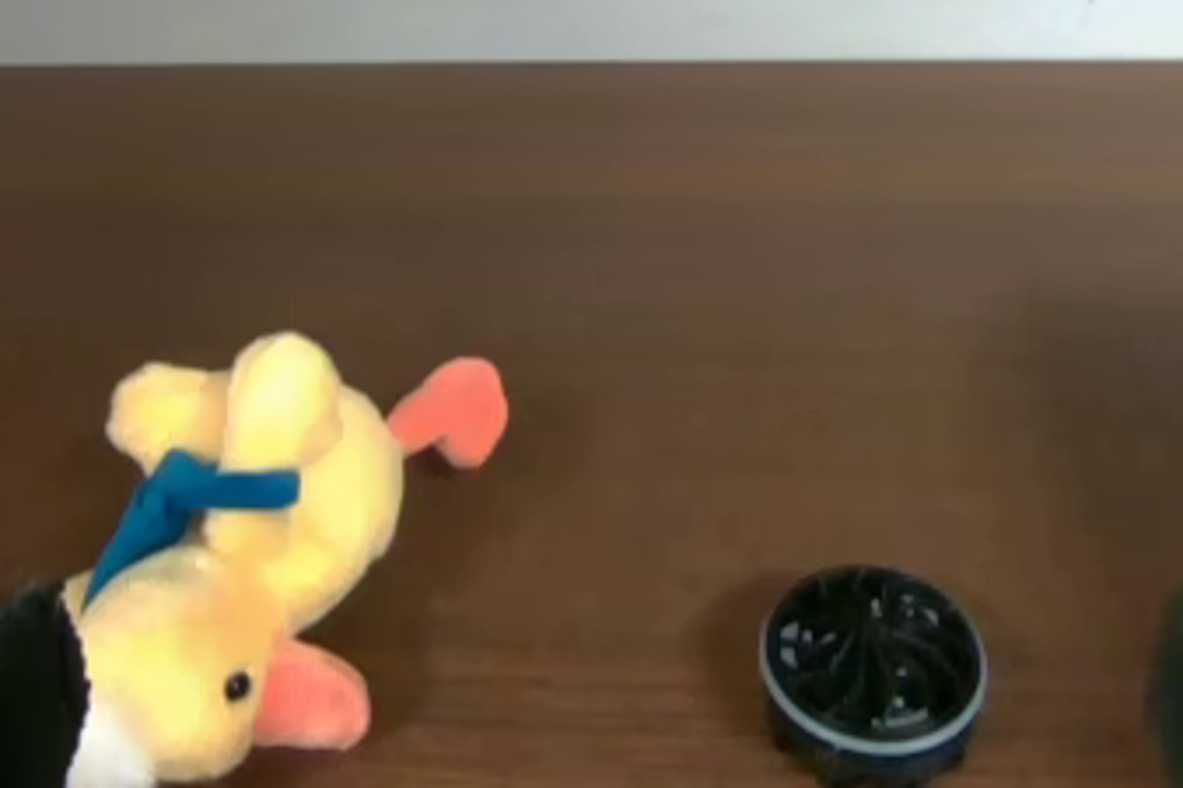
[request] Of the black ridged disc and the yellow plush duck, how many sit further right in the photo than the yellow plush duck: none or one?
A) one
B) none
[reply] A) one
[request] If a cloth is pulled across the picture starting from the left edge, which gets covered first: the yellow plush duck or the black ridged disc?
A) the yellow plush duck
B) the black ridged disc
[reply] A) the yellow plush duck
